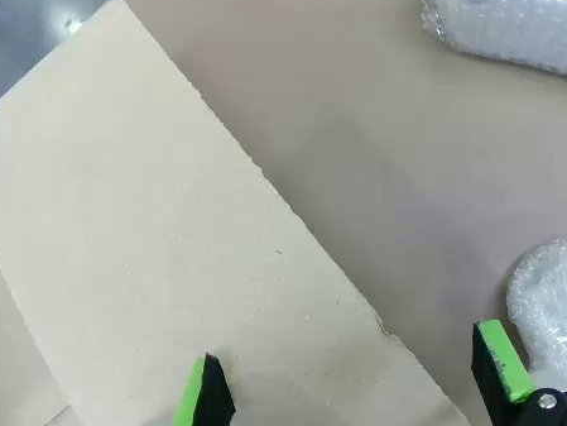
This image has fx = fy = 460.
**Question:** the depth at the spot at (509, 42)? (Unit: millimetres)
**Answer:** 211 millimetres from the camera.

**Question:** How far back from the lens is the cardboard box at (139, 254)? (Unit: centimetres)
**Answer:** Looks like 15.6 centimetres.

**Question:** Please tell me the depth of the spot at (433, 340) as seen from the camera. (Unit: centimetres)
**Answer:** Approximately 23.0 centimetres.

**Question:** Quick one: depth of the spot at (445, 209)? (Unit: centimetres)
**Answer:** About 23.6 centimetres.

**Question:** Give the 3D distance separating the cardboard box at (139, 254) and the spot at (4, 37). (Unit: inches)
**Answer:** Close to 80.2 inches.

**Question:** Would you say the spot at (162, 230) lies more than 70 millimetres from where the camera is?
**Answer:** Yes

